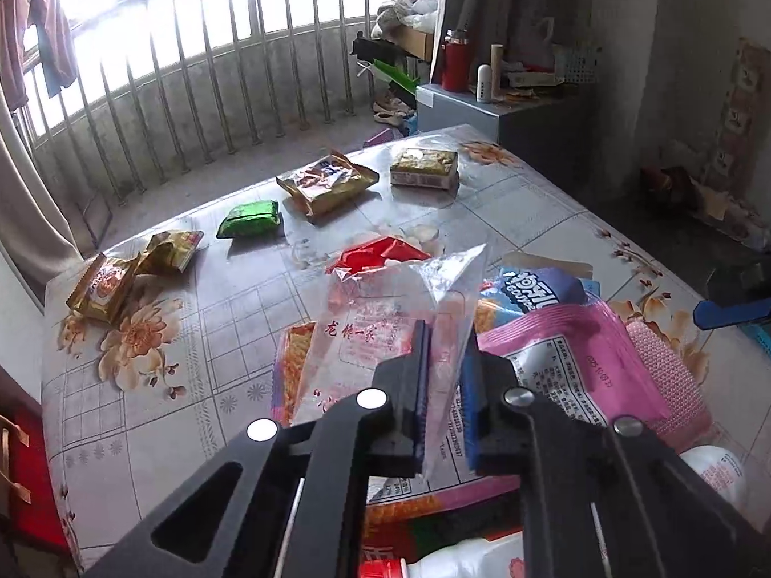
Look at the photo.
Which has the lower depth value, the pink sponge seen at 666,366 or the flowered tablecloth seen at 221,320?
the pink sponge

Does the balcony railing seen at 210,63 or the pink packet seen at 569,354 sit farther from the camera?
the balcony railing

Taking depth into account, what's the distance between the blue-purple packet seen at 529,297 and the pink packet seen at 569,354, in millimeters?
41 millimeters

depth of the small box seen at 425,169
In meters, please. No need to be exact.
0.39 meters

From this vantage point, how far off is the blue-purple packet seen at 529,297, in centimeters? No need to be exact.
19 centimeters

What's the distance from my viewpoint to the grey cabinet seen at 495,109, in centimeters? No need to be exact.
83 centimeters

